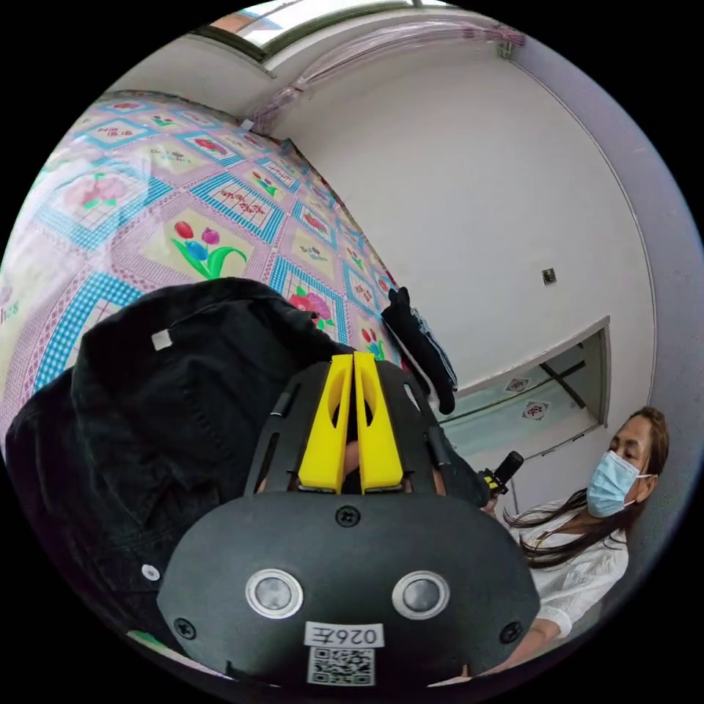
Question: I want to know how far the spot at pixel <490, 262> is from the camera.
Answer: approx. 104.8 centimeters

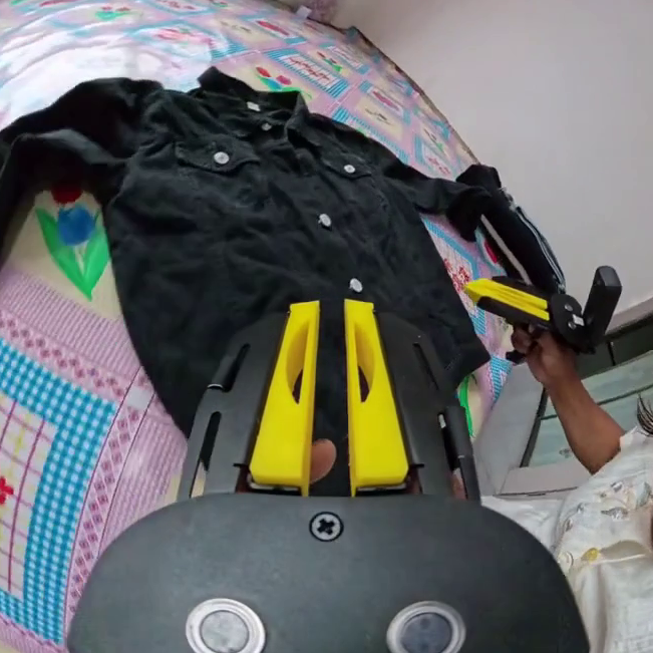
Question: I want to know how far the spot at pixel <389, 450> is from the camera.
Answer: approx. 7.0 centimeters

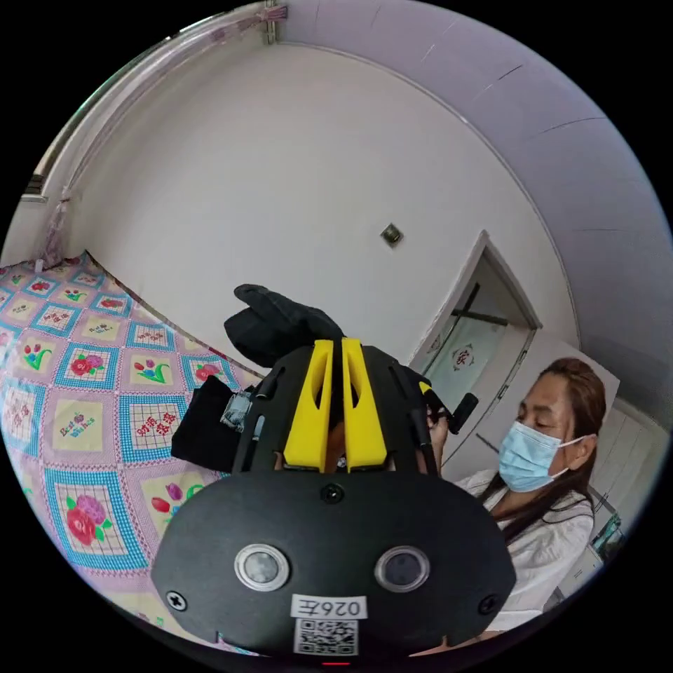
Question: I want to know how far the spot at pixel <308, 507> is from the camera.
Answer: approx. 4.4 centimeters

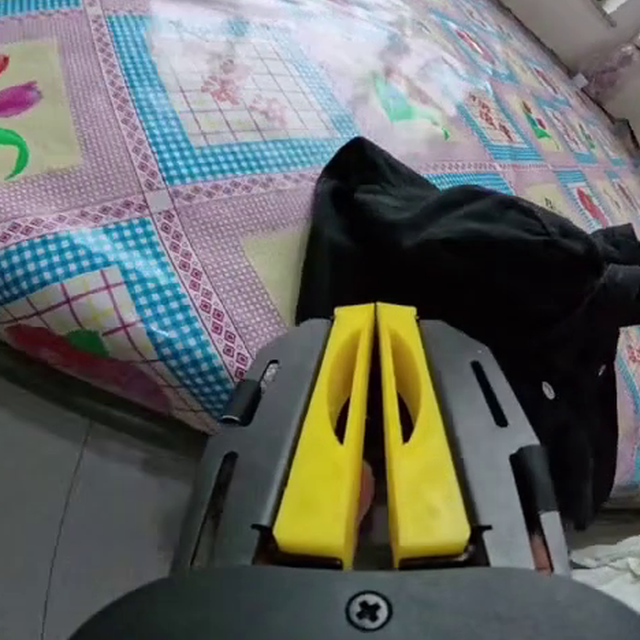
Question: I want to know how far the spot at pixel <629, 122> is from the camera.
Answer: approx. 163.5 centimeters

